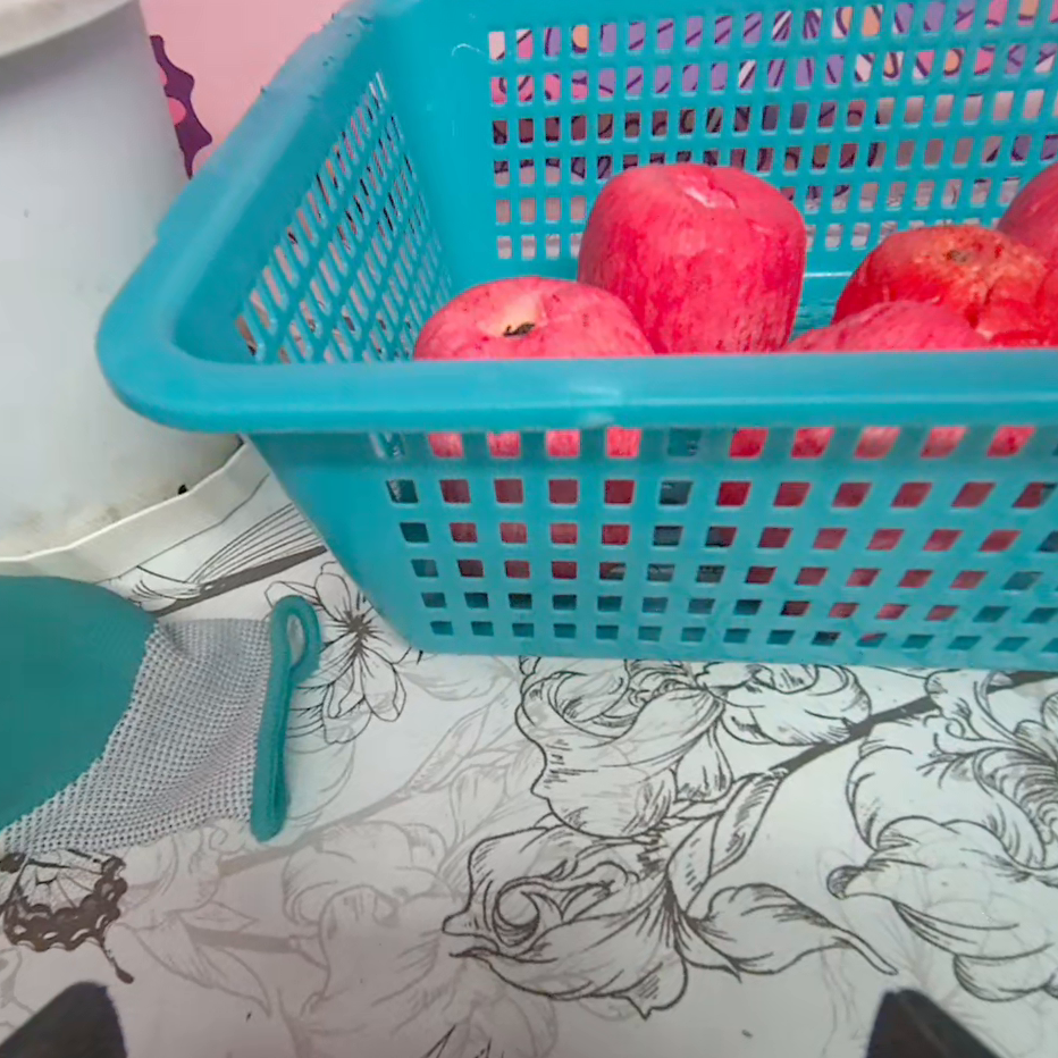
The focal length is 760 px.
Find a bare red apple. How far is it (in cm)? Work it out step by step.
Position in the image: (695, 236)
Endpoints: (580, 247), (803, 272)
Size in pixels = √((803 − 580)² + (272 − 247)²) = 224 px
Physical size ≈ 6.8 cm
Distance from the camera = focal length × physical size / size in pixels = 760 × 6.8 / 224 = 23.1 cm
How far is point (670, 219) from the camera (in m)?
0.219
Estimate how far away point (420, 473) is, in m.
0.145
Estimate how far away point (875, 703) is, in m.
0.197
